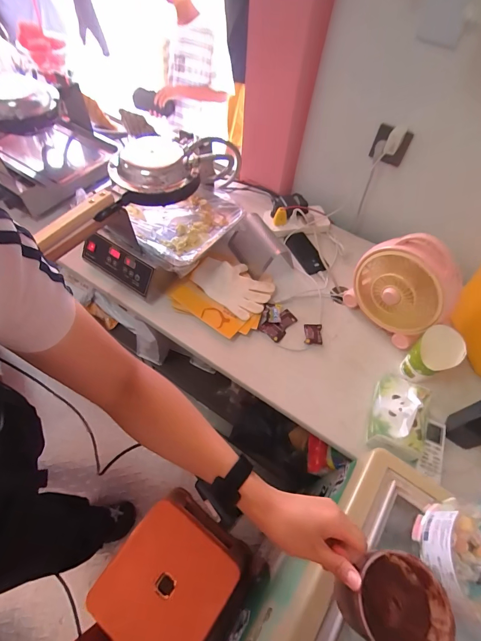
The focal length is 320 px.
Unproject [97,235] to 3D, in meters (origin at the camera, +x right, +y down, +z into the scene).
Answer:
(-0.338, -0.200, 0.762)

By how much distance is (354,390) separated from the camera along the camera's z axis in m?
0.706

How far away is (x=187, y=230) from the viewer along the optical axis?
78.4 cm

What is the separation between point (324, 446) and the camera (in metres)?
0.777

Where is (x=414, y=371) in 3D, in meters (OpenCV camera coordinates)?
(0.372, 0.108, 0.687)

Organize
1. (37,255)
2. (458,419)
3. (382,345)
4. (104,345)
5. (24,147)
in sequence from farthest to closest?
(24,147), (382,345), (458,419), (104,345), (37,255)

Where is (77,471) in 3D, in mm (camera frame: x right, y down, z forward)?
(-620, 574, 1224)

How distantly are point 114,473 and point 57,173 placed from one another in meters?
1.084

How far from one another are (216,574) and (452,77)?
1.331 m

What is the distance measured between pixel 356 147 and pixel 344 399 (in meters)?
0.973

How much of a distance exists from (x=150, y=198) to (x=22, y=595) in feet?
4.420

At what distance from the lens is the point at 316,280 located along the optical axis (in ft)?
2.846

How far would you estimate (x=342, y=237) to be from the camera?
0.960 meters

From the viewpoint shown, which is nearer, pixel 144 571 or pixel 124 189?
pixel 124 189

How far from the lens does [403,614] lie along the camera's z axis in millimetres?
338

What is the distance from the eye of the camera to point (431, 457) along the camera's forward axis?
24.28 inches

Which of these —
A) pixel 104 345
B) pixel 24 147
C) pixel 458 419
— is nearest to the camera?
pixel 104 345

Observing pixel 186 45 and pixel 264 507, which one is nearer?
pixel 264 507

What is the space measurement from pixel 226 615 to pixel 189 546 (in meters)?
0.208

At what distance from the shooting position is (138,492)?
1247 millimetres

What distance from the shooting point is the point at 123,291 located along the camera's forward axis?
805 millimetres

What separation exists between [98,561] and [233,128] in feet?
7.005

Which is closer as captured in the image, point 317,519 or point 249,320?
point 317,519
